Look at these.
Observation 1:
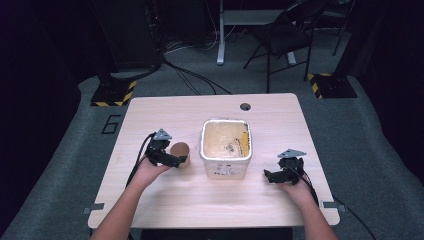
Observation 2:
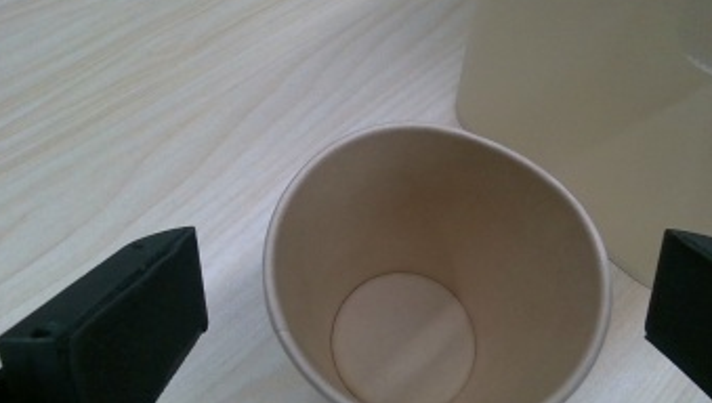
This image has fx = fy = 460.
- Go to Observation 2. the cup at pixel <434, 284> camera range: 18 cm.
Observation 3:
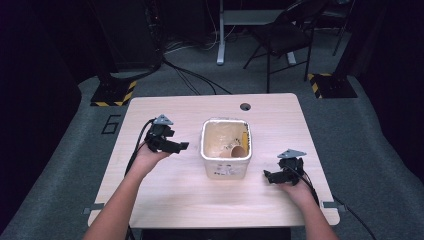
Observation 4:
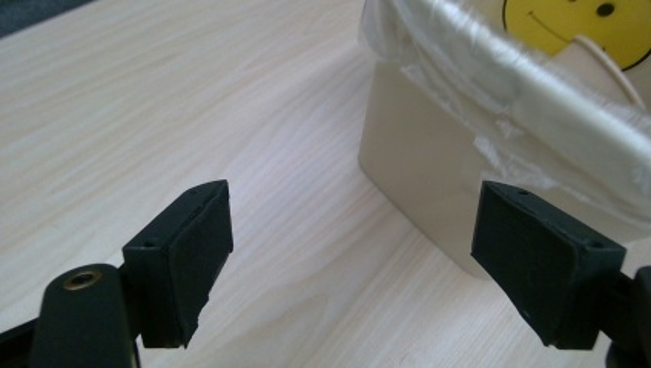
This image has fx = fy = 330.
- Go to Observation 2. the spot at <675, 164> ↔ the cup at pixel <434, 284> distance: 9 cm.
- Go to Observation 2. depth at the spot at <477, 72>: 19 cm.
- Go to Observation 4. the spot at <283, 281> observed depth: 22 cm.
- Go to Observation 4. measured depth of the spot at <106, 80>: 29 cm.
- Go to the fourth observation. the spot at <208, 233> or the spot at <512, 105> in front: The spot at <208, 233>.
